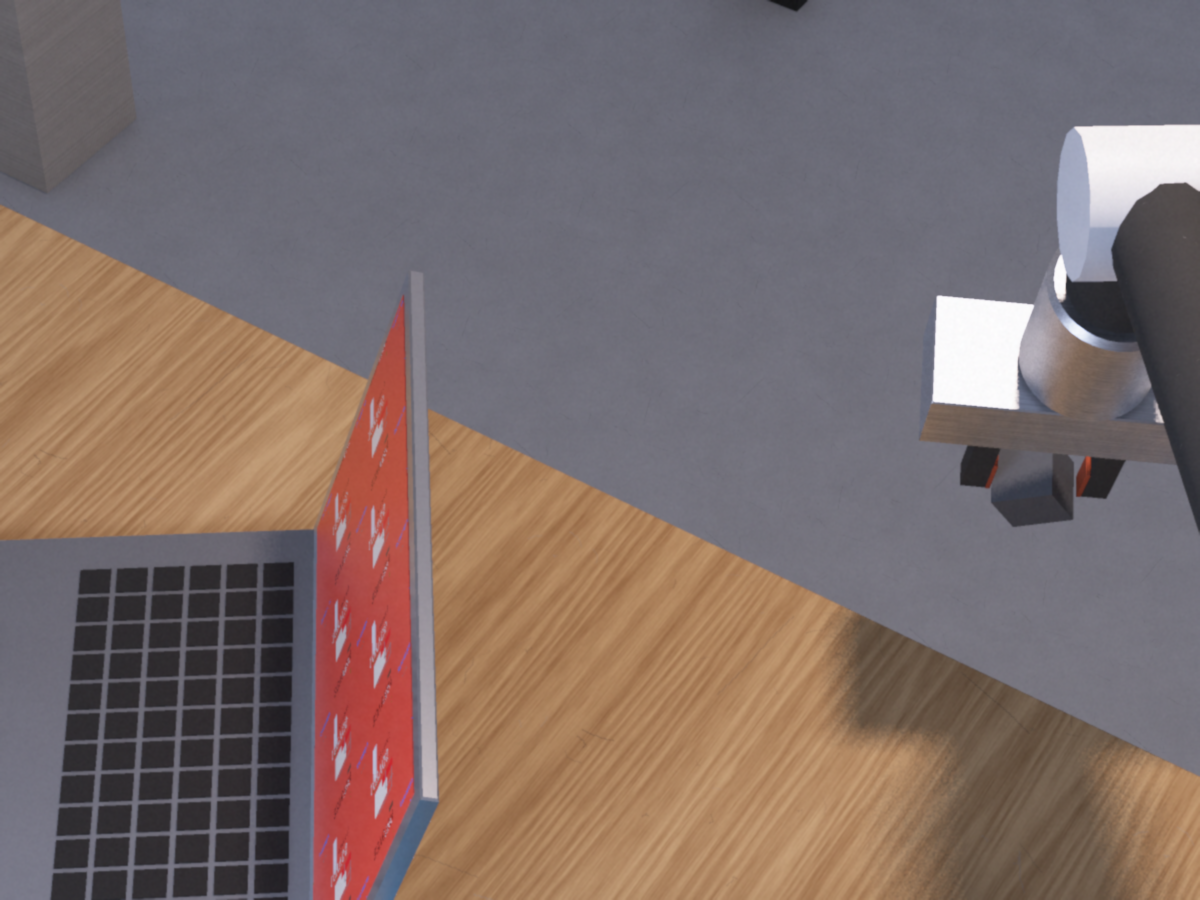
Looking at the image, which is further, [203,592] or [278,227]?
[278,227]

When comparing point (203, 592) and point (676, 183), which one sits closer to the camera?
point (203, 592)

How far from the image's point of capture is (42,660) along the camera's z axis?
1.359m

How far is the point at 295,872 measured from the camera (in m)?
1.274

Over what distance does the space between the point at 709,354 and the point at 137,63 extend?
81.4 cm

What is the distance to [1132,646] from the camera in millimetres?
2573

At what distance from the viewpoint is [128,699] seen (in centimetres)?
134.2

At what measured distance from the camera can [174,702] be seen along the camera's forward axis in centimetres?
134.1

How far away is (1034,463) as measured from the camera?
1.342 m

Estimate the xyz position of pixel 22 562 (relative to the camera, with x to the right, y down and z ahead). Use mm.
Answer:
(-302, 59, 1404)

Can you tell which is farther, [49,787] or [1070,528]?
[1070,528]

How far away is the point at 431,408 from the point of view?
2.776 m

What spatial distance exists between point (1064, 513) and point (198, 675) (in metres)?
0.444

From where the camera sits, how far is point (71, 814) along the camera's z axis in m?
1.293

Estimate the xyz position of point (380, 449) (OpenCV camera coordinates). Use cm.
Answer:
(-10.5, 0.0, 128.3)

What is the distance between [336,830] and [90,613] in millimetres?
226

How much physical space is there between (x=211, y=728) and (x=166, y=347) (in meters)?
0.288
